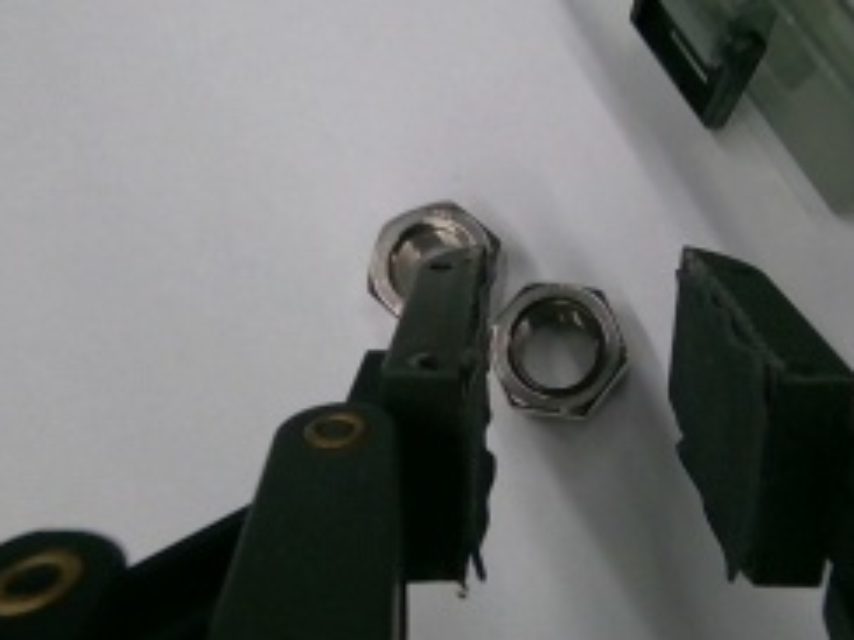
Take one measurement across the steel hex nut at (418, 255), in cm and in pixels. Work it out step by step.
Physical size ≈ 2.1 cm
Edge pixels: (370, 276), (486, 227)
Size in the image = sqrt((486 - 370)^2 + (276 - 227)^2) = 126 px
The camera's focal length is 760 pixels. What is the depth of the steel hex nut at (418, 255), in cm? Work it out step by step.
Depth = focal length * physical size / size in the image = 760 * 2.1 / 126 = 12.7 cm
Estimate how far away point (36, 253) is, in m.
0.150
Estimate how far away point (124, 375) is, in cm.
14.0
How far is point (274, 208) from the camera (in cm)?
14.6
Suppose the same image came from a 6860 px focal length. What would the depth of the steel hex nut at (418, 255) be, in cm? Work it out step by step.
Depth = focal length * physical size / size in the image = 6860 * 2.1 / 126 = 114.3 cm
